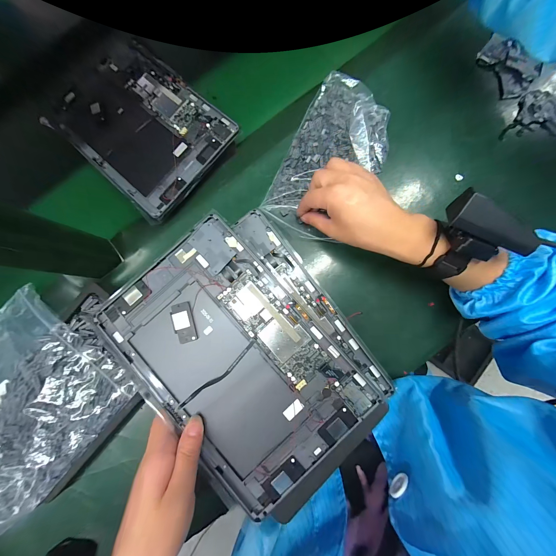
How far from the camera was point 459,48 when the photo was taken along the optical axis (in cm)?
34.5

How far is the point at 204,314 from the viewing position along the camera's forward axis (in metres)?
0.248

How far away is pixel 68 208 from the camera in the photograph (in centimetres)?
32.1

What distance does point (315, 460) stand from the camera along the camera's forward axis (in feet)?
0.758

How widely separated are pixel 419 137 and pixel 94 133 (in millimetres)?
459

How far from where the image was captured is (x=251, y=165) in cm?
34.4

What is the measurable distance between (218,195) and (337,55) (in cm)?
27.1

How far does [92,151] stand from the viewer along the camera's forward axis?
0.344 metres

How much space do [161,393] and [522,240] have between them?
353 mm

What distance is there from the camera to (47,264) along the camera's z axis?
25.3 cm

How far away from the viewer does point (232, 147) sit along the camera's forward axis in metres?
0.342

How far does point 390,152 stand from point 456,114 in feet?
0.360

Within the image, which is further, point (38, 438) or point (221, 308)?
point (38, 438)

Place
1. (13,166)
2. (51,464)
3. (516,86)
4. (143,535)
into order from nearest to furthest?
(143,535) < (51,464) < (516,86) < (13,166)

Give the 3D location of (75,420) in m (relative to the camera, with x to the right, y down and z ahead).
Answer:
(-0.255, 0.179, 0.304)

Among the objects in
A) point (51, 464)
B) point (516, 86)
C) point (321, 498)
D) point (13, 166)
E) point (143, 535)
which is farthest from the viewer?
point (13, 166)

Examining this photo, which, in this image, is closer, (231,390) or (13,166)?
(231,390)

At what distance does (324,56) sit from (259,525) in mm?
603

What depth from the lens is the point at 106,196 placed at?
372 millimetres

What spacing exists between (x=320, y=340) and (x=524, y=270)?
0.204 m

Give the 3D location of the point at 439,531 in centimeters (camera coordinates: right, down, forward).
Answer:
(9.9, 15.5, 14.8)

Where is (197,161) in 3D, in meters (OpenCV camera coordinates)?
(-0.108, -0.157, 0.325)

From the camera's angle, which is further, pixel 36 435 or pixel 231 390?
pixel 36 435
